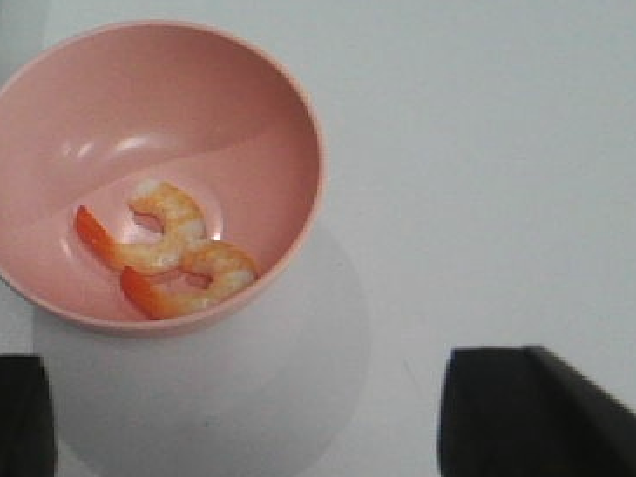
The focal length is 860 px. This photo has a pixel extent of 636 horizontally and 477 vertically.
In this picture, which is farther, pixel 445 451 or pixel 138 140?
pixel 138 140

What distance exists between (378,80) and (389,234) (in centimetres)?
8.1

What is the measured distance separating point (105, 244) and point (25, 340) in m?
0.05

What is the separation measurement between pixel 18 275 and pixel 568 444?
0.810 ft

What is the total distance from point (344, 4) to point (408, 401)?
0.662 ft

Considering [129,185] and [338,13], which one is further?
[338,13]

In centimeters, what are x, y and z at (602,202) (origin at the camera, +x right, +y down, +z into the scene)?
(12.2, -1.6, 38.9)

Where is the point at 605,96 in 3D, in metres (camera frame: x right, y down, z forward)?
(0.133, -0.067, 0.415)

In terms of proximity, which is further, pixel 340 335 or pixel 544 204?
pixel 544 204

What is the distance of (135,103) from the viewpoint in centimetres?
36.0

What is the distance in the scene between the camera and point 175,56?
352mm

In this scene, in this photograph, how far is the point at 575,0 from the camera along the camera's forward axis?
440 millimetres

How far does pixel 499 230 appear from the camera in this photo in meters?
0.38

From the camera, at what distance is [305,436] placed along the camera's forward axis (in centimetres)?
33.5

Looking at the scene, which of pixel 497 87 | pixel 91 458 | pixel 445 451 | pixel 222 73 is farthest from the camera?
pixel 497 87

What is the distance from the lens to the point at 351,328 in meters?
0.36

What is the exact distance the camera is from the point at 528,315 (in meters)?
0.36

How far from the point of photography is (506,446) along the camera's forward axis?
0.10 m

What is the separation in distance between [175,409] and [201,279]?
0.170 feet

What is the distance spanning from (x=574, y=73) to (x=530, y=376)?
0.34 m

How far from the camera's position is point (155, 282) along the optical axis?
1.130ft

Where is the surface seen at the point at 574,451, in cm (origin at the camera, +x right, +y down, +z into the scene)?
(2.7, 2.2, 9.6)

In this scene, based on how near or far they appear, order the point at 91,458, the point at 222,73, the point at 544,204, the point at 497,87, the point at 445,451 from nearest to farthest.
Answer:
the point at 445,451, the point at 91,458, the point at 222,73, the point at 544,204, the point at 497,87
